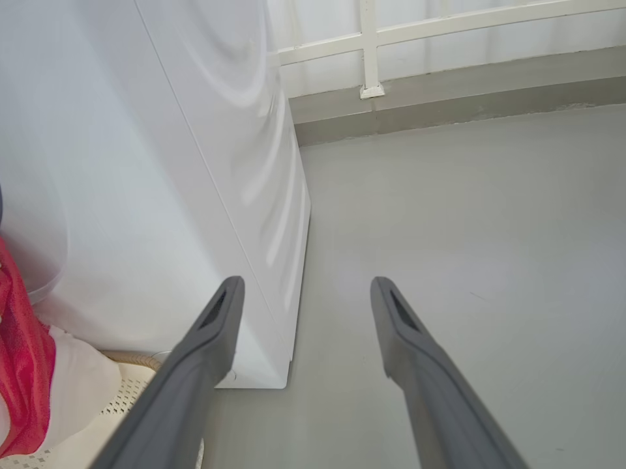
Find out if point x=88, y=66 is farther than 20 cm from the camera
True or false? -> false
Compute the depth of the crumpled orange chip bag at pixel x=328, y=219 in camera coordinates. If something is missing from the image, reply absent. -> absent
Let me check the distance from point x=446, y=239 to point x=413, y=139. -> The distance separating point x=446, y=239 and point x=413, y=139 is roughly 34.1 cm.
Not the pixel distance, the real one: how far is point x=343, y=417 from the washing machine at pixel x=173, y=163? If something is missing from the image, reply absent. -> The distance separating point x=343, y=417 and the washing machine at pixel x=173, y=163 is roughly 30.6 cm.
